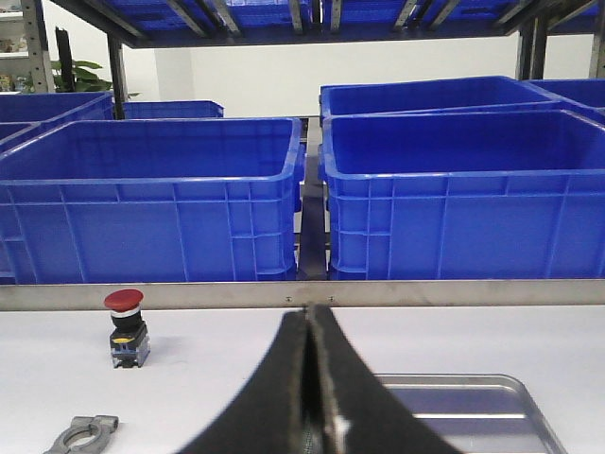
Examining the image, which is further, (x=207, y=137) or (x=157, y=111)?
(x=157, y=111)

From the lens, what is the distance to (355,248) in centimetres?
59.1

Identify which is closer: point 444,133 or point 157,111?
point 444,133

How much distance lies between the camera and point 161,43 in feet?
7.60

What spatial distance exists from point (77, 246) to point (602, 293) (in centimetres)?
66.7

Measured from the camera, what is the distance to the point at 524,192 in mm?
546

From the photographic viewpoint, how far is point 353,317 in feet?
1.90

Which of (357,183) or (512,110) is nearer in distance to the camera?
(357,183)

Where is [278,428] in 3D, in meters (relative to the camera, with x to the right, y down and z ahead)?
(-0.003, 0.030, 0.067)

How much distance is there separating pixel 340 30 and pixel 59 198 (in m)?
1.95

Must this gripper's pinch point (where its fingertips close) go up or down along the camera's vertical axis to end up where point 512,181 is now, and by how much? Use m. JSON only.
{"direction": "up", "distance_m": 0.072}

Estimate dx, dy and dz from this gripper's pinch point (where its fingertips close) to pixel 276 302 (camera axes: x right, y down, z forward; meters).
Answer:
(-0.034, 0.081, 0.496)

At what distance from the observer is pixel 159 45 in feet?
7.62

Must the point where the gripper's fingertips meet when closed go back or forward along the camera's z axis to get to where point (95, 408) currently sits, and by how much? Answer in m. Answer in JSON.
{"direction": "forward", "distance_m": 0.319}

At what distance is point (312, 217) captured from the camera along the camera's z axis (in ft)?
2.56

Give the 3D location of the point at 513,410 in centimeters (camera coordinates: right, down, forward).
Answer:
(18.7, 16.9, 41.0)

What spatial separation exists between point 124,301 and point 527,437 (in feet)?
1.27

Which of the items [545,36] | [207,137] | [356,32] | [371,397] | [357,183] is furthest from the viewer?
[356,32]

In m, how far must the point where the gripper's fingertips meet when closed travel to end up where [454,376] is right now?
0.38

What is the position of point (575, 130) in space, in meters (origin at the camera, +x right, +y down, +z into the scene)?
(0.449, -0.139, 0.767)

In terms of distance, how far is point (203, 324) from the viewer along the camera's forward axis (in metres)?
0.57

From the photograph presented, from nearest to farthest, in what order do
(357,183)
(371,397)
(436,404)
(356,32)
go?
(371,397)
(436,404)
(357,183)
(356,32)

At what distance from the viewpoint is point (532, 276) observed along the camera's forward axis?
23.52 inches

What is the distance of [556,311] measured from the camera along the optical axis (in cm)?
57.9

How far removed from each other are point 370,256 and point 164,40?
2.09 meters

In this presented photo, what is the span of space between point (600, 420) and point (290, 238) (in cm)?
37.3

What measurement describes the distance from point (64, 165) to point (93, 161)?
0.190ft
